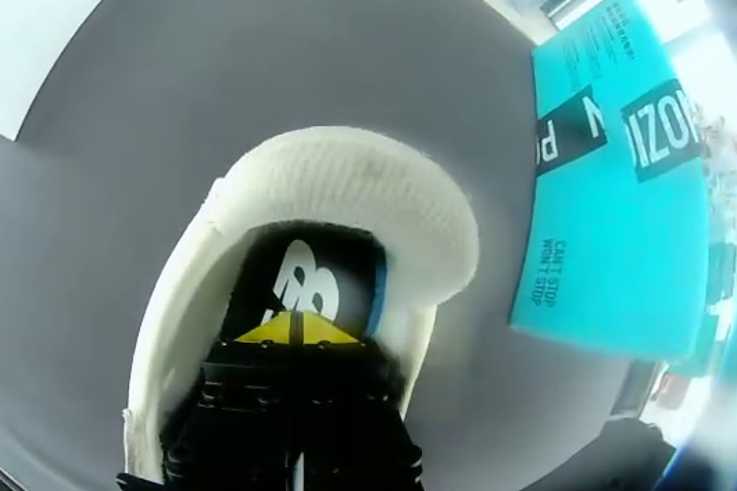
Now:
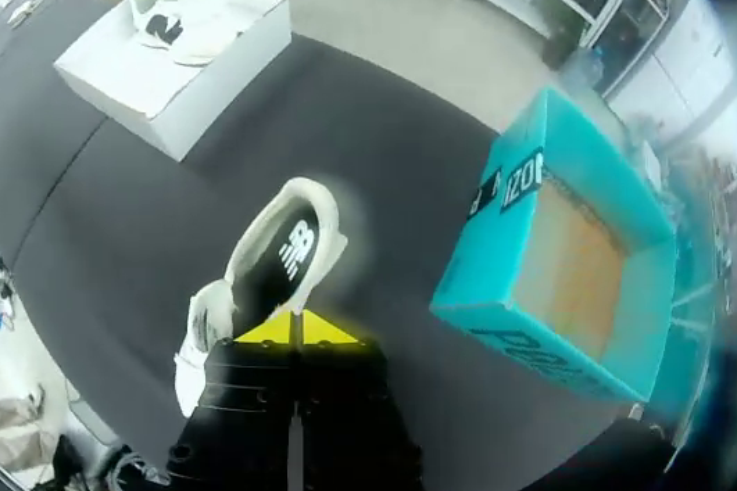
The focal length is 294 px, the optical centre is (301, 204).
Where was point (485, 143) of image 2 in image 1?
[524, 50]
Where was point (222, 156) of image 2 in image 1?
[78, 106]
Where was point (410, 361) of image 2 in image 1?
[484, 399]
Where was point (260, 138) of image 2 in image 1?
[148, 50]
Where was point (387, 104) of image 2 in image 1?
out of view
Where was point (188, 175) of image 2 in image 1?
[26, 165]
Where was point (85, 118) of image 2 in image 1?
out of view
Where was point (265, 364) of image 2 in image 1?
on the gripper
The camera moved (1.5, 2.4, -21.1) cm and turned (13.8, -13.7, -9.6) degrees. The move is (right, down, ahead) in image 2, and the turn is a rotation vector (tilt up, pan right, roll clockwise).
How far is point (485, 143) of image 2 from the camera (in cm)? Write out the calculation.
Same point in image 1: (524, 50)
Lens distortion: too large to triangulate
Estimated depth: about 38.4 cm
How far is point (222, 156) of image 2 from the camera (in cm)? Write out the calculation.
Same point in image 1: (78, 106)
Lens distortion: too large to triangulate
Estimated depth: about 38.9 cm
